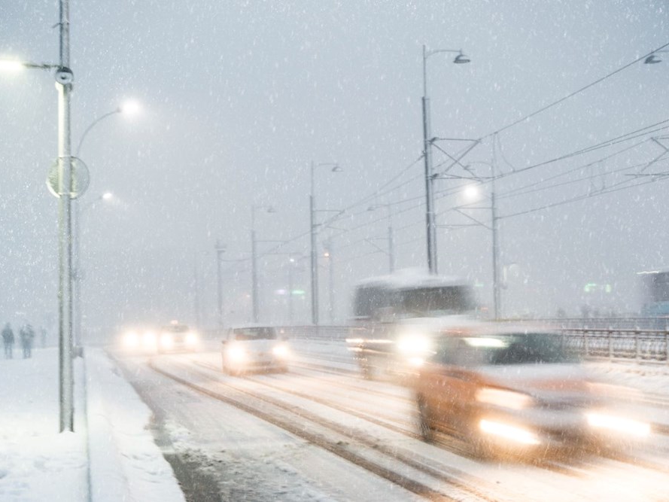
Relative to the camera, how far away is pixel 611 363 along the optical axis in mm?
21960

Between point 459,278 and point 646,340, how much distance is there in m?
5.78

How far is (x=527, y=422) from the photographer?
7.92 meters

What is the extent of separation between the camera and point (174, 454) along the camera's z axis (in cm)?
925

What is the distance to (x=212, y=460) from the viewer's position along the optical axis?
29.0 ft

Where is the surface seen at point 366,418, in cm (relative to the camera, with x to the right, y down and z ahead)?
(53, 275, 1217)

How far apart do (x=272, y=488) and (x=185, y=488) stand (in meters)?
0.90

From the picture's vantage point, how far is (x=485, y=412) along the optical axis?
8340 mm

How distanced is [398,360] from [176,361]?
52.2ft

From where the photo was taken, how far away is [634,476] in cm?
767

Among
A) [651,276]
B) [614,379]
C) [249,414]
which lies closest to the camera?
[249,414]

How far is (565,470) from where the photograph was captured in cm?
795

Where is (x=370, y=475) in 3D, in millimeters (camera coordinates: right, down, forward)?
(385, 2390, 7874)

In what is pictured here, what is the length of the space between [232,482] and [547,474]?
331 centimetres

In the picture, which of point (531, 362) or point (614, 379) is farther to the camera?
point (614, 379)

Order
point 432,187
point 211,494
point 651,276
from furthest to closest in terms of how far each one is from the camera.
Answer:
point 651,276 → point 432,187 → point 211,494

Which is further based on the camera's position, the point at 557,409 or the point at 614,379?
the point at 614,379

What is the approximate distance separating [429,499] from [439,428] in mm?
2681

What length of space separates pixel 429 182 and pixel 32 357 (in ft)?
65.6

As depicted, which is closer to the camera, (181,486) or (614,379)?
(181,486)

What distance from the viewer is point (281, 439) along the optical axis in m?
10.2

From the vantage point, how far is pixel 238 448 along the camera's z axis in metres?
9.58

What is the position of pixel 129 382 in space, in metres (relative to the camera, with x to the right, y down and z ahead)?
(-5.73, 3.68, 20.52)
